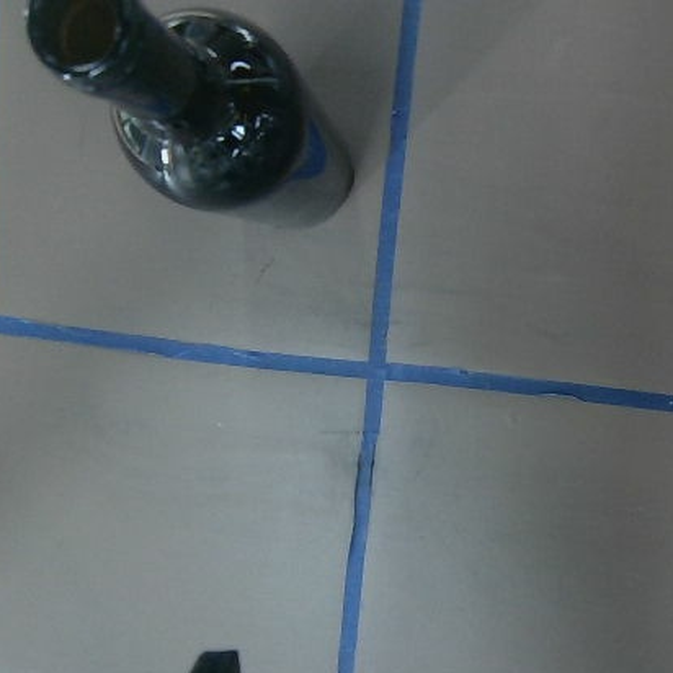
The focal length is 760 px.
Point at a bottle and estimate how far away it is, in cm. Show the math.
Pixel: (219, 126)
Edges: (126, 154), (265, 34)
Span in the image = √((265 - 126)² + (154 - 34)²) = 184 px
Real span ≈ 6.6 cm
Depth = focal length × real span / span in the image = 760 × 6.6 / 184 = 27.3 cm
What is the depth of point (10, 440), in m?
0.461
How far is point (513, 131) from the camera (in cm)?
41.9
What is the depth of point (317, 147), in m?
0.313
